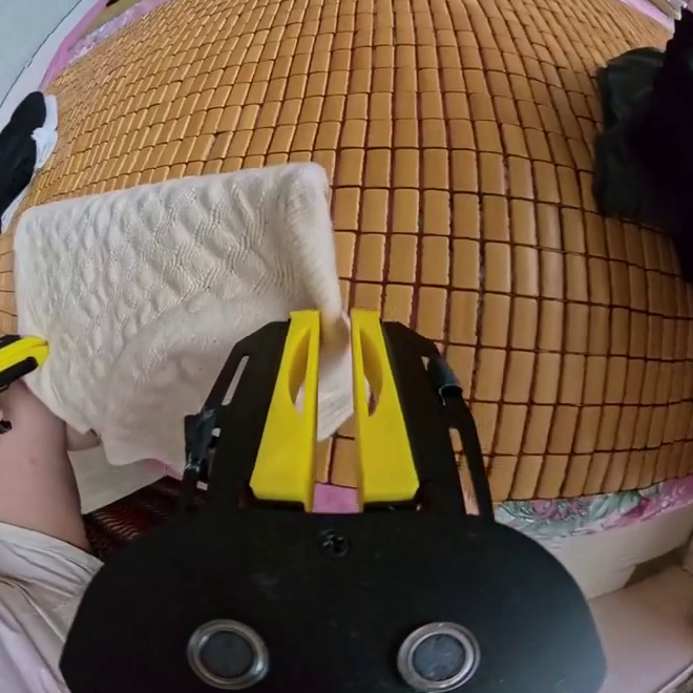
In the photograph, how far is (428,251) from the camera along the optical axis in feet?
0.662

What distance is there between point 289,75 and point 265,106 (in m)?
0.051

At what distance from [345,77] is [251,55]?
140 millimetres

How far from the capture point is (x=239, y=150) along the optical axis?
232 mm

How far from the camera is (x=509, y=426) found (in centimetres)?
19.5

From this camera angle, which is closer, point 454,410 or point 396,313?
point 454,410

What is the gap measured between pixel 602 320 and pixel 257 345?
248 millimetres

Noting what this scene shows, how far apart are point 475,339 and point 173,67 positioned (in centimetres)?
51.1

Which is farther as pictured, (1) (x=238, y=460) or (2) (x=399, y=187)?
(2) (x=399, y=187)

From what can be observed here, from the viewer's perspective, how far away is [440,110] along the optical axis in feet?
0.650

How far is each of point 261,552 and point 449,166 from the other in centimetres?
25.3

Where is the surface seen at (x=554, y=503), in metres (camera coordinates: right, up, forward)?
(0.174, -0.137, 0.195)

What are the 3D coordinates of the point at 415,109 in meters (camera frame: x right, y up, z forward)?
(0.064, 0.207, 0.203)

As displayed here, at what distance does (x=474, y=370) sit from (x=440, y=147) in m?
0.178

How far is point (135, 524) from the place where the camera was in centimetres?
36.6

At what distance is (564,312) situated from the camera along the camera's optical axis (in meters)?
0.186

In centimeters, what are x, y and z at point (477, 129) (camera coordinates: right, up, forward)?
(11.4, 18.0, 19.2)

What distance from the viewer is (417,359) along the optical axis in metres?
0.092

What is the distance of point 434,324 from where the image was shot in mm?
203

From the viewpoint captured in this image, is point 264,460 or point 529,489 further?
point 529,489

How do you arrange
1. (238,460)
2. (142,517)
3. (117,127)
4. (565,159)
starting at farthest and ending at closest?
(142,517), (117,127), (565,159), (238,460)

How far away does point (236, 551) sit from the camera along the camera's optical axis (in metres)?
0.045

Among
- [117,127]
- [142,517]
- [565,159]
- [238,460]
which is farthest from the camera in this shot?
[142,517]
